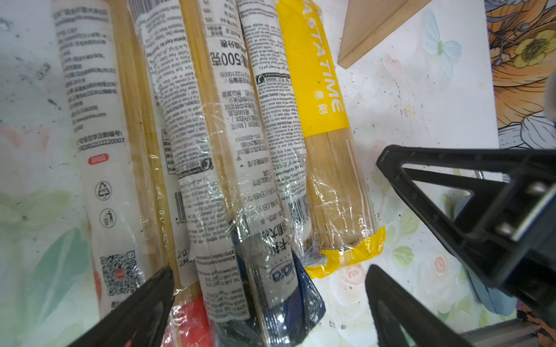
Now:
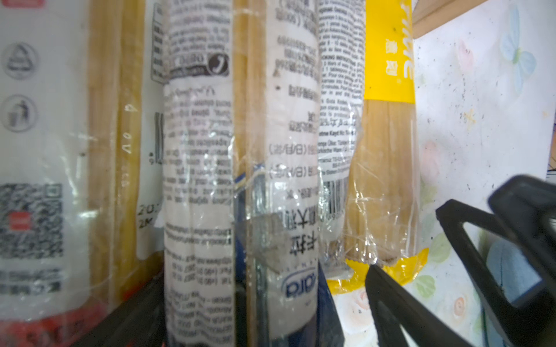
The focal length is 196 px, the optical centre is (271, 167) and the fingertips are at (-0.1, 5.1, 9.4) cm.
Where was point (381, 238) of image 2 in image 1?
[342, 228]
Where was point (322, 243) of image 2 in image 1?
[296, 244]
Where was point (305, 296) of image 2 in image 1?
[285, 278]
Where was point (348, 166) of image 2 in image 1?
[303, 187]
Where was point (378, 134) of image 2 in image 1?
[324, 156]
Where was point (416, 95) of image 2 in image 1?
[349, 118]
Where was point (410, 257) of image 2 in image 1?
[370, 236]
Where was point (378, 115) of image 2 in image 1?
[321, 143]
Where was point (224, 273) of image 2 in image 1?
[234, 275]
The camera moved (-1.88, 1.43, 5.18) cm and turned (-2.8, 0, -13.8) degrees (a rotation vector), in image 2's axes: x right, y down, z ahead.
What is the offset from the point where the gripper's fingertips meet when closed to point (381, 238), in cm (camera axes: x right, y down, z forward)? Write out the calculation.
Same point in image 1: (342, 228)
Lens distortion: small
With the camera's turn undone = (342, 228) rotated by (2.8, 0, 13.8) degrees = (326, 233)
Shift in x = 326 − 381 = -55 px
Pixels from centre = 326 − 271 = 55 px
Depth = (focal length × move right − pixels from centre × move ahead) / shift = (196 × (-1.88) − 55 × 5.18) / (-55) = (-368.48 − 284.9) / (-55) = -653.38 / (-55) = 11.9 cm
Right of the camera ≈ 6.7 cm
Down from the camera ≈ 4.1 cm
Offset = (right, down, depth) − fingertips = (6.7, 4.1, 11.9) − (-0.1, 5.1, 9.4) = (6.8, -1.0, 2.5) cm
If I closed now, would that point be between the fingertips? no
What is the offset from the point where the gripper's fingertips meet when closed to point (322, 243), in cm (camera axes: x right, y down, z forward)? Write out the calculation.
Same point in image 1: (296, 244)
Lens distortion: small
With the camera's turn undone = (296, 244) rotated by (2.8, 0, 13.8) degrees = (278, 237)
Shift in x = 278 − 322 = -44 px
Pixels from centre = 278 − 271 = 7 px
Depth = (focal length × move right − pixels from centre × move ahead) / shift = (196 × (-1.88) − 7 × 5.18) / (-44) = (-368.48 − 36.26) / (-44) = -404.74 / (-44) = 9.2 cm
Right of the camera ≈ 2.4 cm
Down from the camera ≈ 3.4 cm
Offset = (right, down, depth) − fingertips = (2.4, 3.4, 9.2) − (-0.1, 5.1, 9.4) = (2.5, -1.7, -0.2) cm
If I closed now, would that point be between the fingertips? maybe
